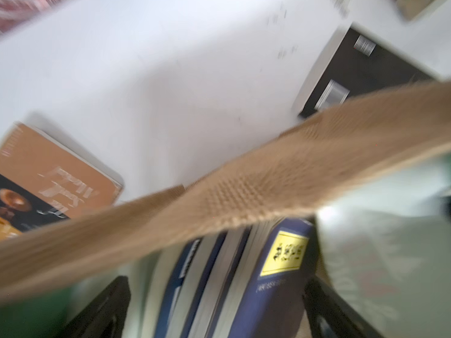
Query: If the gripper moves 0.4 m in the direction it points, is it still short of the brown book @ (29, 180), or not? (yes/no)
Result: No
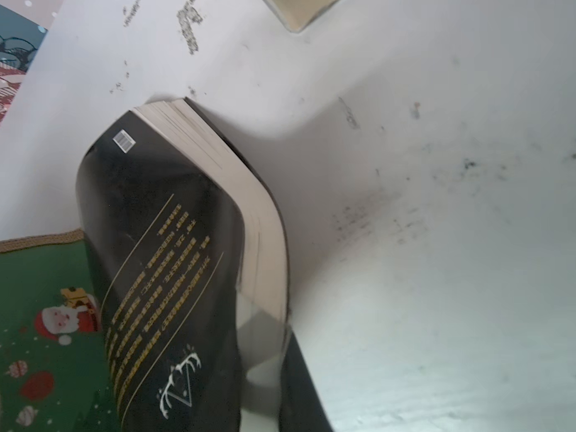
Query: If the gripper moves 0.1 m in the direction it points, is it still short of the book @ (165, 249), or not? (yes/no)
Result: No
